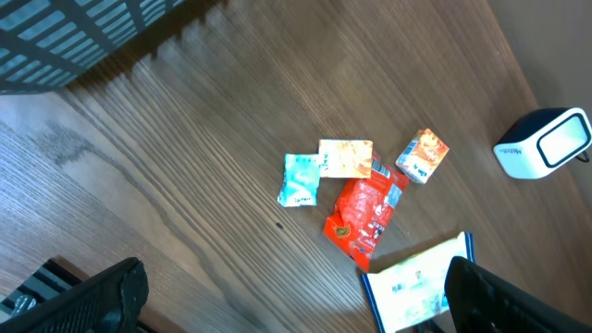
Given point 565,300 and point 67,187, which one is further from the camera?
point 565,300

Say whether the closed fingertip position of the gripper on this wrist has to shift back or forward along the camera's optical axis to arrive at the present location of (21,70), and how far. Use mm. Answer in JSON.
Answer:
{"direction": "forward", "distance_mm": 125}

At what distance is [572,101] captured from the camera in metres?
0.552

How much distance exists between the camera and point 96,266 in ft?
1.186

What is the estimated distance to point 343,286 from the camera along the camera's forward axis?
1.581 ft

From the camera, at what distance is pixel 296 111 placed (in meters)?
0.421

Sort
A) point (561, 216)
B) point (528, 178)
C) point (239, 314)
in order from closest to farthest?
point (239, 314)
point (528, 178)
point (561, 216)

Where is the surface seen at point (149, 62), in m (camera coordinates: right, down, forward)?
(-0.175, -0.125, 0.354)

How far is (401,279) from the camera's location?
508 mm

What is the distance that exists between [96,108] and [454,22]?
0.543 m

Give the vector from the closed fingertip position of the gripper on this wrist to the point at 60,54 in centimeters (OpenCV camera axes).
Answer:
(-18.7, -12.4, 14.1)

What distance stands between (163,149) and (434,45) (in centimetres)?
44.2

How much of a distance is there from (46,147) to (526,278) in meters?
0.865

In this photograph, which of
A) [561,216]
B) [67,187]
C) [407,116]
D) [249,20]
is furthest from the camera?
[561,216]

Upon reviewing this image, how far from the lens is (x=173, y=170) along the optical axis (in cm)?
37.7

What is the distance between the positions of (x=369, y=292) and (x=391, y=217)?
5.05 inches

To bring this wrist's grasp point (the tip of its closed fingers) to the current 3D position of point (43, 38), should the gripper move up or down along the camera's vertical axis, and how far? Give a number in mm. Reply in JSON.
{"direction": "up", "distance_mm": 119}

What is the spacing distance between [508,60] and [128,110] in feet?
2.059

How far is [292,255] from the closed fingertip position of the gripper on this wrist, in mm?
364

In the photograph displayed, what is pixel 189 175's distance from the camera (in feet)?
1.260

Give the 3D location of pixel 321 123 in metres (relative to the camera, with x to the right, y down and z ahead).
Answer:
(0.036, -0.064, 0.436)

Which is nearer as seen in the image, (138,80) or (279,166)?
(138,80)

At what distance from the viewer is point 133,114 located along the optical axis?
0.355 meters

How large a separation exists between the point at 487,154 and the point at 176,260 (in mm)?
554

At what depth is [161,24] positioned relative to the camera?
35.2 cm

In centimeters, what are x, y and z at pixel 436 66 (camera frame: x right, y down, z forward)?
(23.0, -16.7, 49.2)
